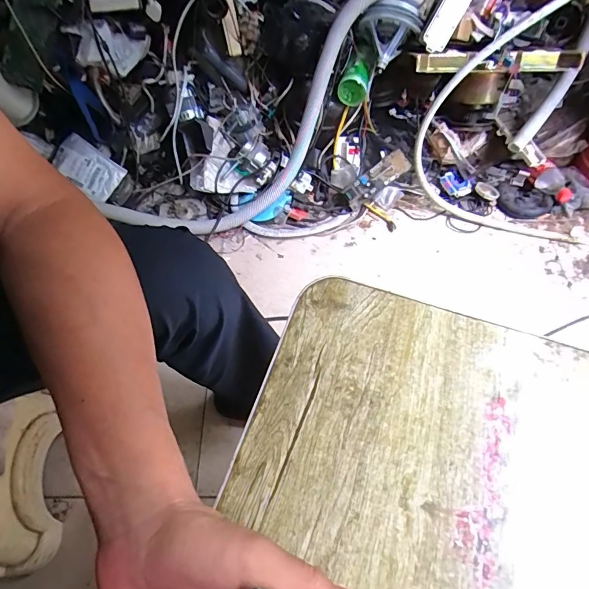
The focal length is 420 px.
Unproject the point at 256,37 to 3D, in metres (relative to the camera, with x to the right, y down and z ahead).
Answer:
(-0.089, -0.601, 0.970)

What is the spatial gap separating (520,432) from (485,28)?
93.4 centimetres

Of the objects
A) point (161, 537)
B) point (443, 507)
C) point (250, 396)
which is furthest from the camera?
point (250, 396)

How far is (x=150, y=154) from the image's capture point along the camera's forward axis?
43.70 inches

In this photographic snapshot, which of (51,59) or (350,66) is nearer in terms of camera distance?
(51,59)

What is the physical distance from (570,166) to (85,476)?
127.4 cm

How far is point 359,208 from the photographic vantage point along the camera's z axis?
105.2 centimetres

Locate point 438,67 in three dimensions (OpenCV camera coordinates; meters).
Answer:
(0.316, -0.499, 0.911)

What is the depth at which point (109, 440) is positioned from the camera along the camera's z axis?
24.6 cm

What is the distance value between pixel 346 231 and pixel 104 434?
85.9 cm

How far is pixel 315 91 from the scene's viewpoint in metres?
0.961

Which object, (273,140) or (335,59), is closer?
(335,59)

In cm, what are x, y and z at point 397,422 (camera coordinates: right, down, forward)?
(8.3, 10.3, 33.4)

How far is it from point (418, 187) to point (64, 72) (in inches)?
33.30

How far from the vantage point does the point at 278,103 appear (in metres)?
1.077

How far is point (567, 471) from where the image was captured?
321 mm

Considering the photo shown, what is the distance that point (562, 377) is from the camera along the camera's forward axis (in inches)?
14.17

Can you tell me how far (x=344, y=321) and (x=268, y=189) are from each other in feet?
2.424

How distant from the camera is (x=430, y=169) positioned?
107.5cm

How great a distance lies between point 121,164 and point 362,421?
0.934 metres

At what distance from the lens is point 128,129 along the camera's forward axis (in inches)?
39.14

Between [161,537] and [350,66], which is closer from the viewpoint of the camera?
[161,537]

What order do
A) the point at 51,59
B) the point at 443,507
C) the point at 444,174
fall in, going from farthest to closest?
the point at 444,174 → the point at 51,59 → the point at 443,507
